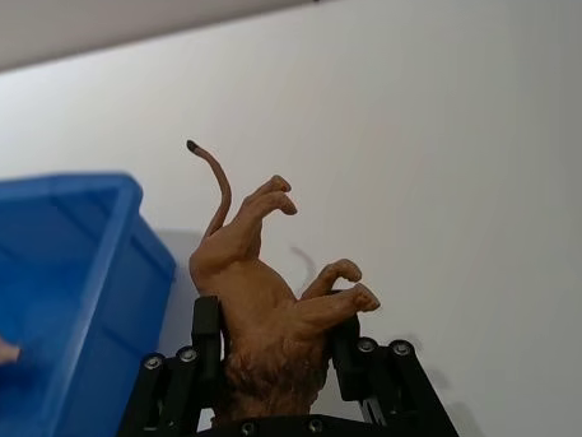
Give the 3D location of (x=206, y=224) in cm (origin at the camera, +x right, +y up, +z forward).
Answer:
(-5.3, -0.4, 31.1)

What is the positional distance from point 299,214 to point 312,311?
14.3 cm

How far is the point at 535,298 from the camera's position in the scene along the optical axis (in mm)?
239

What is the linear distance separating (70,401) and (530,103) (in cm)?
28.3

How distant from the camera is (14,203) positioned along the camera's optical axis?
263mm

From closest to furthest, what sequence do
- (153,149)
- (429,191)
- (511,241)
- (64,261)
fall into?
(511,241)
(429,191)
(64,261)
(153,149)

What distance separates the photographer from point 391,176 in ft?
0.967

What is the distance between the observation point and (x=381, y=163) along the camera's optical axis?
11.88 inches

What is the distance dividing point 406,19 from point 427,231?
0.586 feet

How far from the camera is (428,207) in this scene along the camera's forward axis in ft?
0.913

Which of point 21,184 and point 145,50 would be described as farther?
point 145,50

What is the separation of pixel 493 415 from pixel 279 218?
14.7 centimetres

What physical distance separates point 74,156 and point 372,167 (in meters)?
0.230

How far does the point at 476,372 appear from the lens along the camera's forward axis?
9.01 inches

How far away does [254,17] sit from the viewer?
16.51 inches

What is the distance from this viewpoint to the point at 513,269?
0.248 metres

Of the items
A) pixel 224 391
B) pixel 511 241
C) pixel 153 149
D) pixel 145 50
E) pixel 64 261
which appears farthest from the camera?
pixel 145 50

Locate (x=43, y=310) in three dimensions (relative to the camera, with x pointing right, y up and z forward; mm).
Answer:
(-151, -56, 300)

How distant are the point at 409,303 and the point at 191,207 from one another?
0.489 feet

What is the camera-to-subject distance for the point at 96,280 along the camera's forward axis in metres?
0.214

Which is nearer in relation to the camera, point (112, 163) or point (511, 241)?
point (511, 241)

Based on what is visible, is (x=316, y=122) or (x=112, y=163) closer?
(x=316, y=122)

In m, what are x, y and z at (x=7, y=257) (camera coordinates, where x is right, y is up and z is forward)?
(-0.186, -0.026, 0.318)
